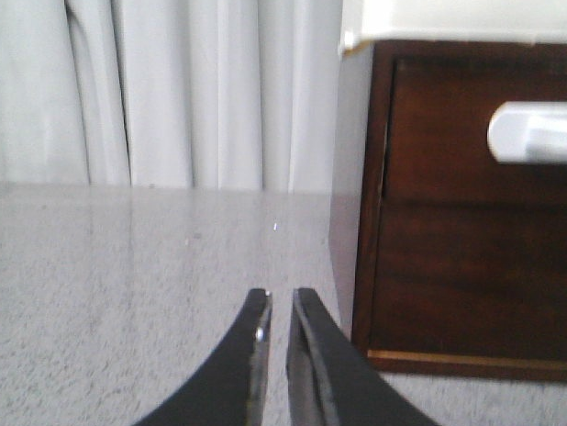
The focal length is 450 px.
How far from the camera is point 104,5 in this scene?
28.49 inches

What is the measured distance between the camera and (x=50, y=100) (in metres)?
0.783

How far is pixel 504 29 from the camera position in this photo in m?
0.253

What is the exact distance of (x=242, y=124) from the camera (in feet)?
2.560

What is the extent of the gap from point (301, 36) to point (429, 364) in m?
0.581

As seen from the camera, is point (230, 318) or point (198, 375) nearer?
point (198, 375)

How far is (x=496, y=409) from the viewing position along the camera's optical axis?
28.5 cm

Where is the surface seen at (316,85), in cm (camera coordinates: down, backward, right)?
(-21.7, -76.5, 5.6)

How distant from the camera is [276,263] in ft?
1.634

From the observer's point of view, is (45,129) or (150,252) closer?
(150,252)

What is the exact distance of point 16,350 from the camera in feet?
1.097

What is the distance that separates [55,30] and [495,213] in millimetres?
754

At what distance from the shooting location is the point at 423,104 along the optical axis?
0.264m

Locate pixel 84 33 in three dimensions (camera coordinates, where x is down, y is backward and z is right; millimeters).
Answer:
(-300, -748, -332)

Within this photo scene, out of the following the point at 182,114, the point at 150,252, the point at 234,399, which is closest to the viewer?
the point at 234,399

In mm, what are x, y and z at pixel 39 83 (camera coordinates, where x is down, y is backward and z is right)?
(-224, -776, -420)

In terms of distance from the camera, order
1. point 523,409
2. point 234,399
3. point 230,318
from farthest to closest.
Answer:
point 230,318 > point 523,409 > point 234,399

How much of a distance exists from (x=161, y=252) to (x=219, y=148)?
317 mm

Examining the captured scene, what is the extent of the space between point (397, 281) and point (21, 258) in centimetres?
41.4

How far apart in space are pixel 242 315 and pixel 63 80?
81.0 centimetres

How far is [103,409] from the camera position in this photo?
0.278 m

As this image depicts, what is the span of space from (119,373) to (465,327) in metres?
0.232

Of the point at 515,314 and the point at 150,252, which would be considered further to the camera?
the point at 150,252
